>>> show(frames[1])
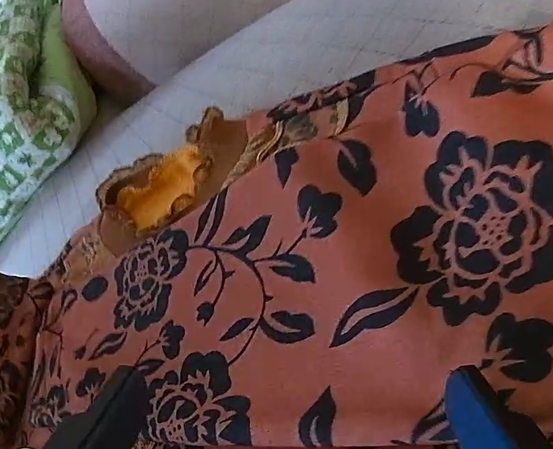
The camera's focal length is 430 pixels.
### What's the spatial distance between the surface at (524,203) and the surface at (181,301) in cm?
13.4 cm.

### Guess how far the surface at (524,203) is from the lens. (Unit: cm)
10.9 cm.

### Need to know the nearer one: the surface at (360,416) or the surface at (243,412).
The surface at (360,416).

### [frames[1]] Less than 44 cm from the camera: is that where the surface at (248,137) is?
Yes.

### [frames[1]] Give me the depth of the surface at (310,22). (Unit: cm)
27.6 cm.

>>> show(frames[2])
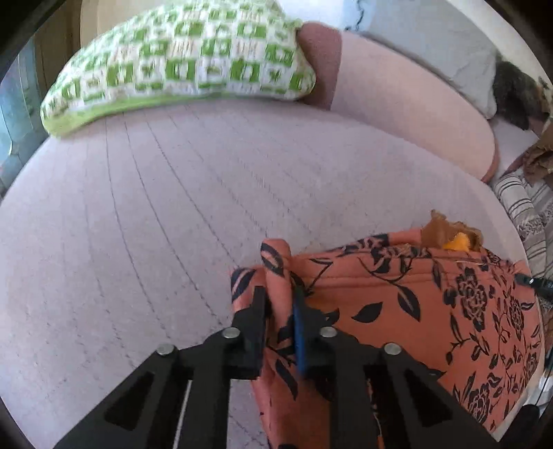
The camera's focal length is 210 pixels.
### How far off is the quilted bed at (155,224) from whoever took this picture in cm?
17.2 cm.

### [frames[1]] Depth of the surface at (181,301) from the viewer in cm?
17.5 cm.

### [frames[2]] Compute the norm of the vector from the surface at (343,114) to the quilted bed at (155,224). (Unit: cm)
42.2 cm.

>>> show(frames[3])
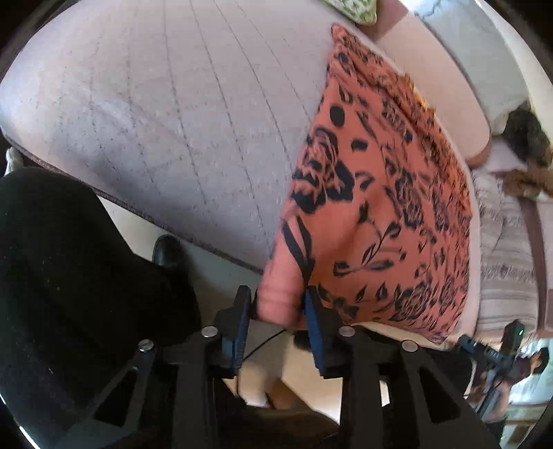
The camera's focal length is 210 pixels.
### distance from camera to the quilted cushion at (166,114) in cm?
11.4 cm.

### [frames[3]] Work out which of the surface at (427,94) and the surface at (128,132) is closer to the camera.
The surface at (128,132).

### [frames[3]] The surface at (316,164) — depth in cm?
13.5 cm.

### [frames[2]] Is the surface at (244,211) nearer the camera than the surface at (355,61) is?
Yes.

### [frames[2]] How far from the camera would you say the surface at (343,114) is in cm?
39.3 cm.

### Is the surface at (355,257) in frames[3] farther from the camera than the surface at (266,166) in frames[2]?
No.

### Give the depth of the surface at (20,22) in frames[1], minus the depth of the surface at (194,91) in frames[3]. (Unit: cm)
39.4 cm.

